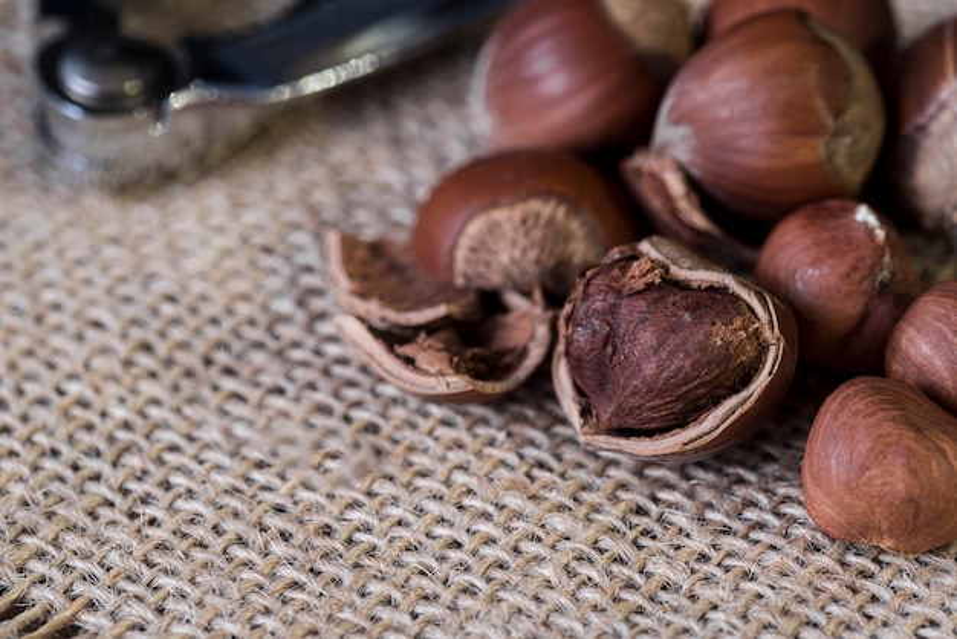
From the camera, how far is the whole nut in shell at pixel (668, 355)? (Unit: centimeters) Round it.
16 cm

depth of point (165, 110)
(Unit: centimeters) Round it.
20 cm

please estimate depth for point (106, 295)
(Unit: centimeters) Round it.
19 cm

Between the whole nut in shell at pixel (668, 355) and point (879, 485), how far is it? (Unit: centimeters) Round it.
2 cm

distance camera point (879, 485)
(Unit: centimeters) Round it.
15 cm

